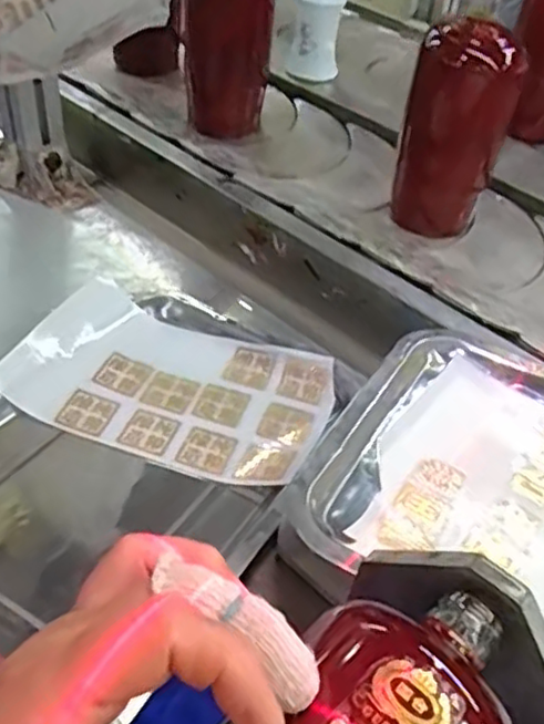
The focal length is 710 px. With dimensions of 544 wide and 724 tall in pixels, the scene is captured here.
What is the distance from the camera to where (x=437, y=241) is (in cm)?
61.6

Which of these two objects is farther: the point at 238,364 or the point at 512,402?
the point at 238,364

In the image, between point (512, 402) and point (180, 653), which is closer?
point (180, 653)

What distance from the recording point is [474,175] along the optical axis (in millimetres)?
593

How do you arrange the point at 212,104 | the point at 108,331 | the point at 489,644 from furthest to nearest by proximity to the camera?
1. the point at 212,104
2. the point at 108,331
3. the point at 489,644

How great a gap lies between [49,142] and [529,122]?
1.615 ft

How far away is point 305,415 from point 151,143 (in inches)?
13.31

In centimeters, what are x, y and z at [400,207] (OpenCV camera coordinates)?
(11.3, -13.6, 62.5)

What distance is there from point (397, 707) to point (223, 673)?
0.183ft

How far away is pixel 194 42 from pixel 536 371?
43.2cm

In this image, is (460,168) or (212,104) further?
(212,104)

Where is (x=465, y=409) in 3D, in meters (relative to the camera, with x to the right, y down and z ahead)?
(0.119, 0.029, 0.434)

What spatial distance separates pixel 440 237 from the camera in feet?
2.052

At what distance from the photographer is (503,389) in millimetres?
446

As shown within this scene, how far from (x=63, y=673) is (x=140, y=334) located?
33.1cm

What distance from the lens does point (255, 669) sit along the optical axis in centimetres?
18.9

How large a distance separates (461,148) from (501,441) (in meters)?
0.274

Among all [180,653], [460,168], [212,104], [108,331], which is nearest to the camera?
[180,653]

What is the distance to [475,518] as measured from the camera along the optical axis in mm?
377

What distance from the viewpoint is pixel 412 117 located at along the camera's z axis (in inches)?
22.69

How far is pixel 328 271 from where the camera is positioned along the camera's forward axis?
0.575 meters

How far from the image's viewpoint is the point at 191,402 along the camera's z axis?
482mm

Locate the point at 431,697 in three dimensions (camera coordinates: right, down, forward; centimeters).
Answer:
(4.7, 9.9, 20.7)
